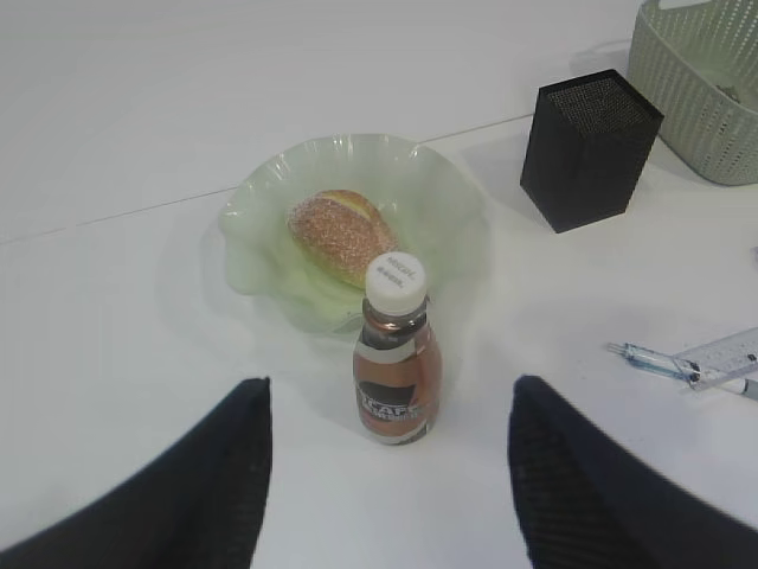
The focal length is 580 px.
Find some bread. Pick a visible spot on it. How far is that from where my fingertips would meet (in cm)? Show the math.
Where the fingertips would meet: pixel (391, 419), depth ≈ 12.0 cm
Bread: pixel (335, 225), depth ≈ 45.7 cm
Ahead = object depth - fingertip depth = 45.7 - 12.0 = 33.7 cm
Right of the fingertips ≈ -3.7 cm
Down from the fingertips ≈ -6.3 cm
Total distance = sqrt(ahead^2 + right^2 + down^2) = sqrt(33.7^2 + (-3.7)^2 + (-6.3)^2) = 34.5 cm
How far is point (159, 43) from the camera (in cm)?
74.7
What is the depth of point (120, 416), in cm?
43.3
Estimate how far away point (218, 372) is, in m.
0.45
